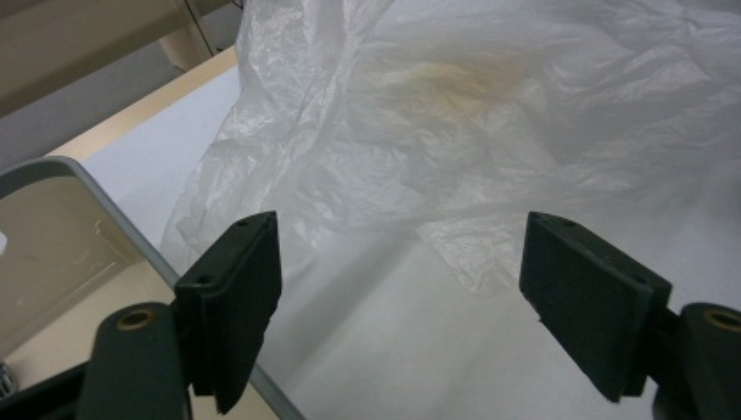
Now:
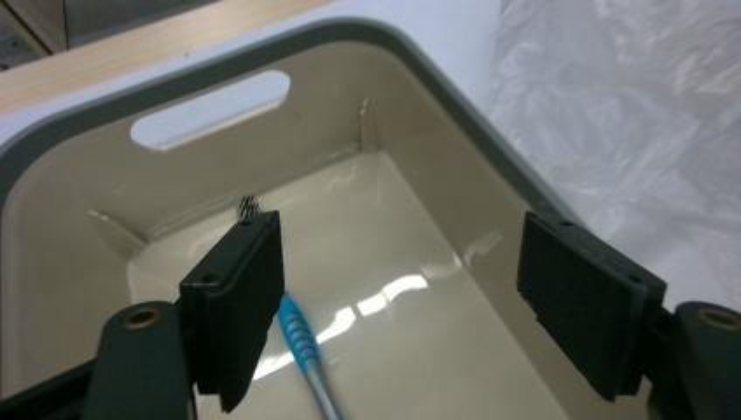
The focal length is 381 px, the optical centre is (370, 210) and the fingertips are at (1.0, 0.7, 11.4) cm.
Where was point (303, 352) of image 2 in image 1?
out of view
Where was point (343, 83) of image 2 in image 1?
[62, 214]
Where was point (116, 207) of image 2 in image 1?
out of view
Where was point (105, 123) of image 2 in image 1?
out of view
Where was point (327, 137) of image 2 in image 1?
[82, 264]
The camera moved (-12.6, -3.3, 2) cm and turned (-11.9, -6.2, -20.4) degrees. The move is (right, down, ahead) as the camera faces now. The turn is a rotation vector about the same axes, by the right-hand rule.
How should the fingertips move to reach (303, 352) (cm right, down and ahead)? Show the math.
Same point in image 1: out of view, so can't triangulate
Depth ≈ 17.7 cm
Right of the camera = (x − centre x) × depth / focal length = (303 − 370) × 17.7 / 381 = -3.1 cm
Down from the camera = (y − centre y) × depth / focal length = (352 − 210) × 17.7 / 381 = 6.6 cm
Offset = (right, down, depth) − fingertips = (-3.1, 6.6, 17.7) − (1.0, 0.7, 11.4) = (-4.1, 5.9, 6.3) cm
Between the fingers? no
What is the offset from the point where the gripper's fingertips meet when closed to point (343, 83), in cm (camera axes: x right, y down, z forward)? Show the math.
Same point in image 1: (62, 214)
Lens distortion: small
Without the rotation = (62, 214) rotated by (11.9, 6.2, 20.4) degrees = (143, 40)
Disparity in x = 143 − 343 = -200 px
Pixels from centre = 143 − 370 = -227 px
Depth = (focal length × move right − pixels from centre × move ahead) / disparity = (381 × (-12.6) − (-227) × 2) / (-200) = (-4800.6 − (-454)) / (-200) = -4346.6 / (-200) = 21.7 cm
Right of the camera = (x − centre x) × depth / focal length = (343 − 370) × 21.7 / 381 = -1.5 cm
Down from the camera = (y − centre y) × depth / focal length = (83 − 210) × 21.7 / 381 = -7.2 cm
Offset = (right, down, depth) − fingertips = (-1.5, -7.2, 21.7) − (1.0, 0.7, 11.4) = (-2.5, -7.9, 10.3) cm
Between the fingers? no
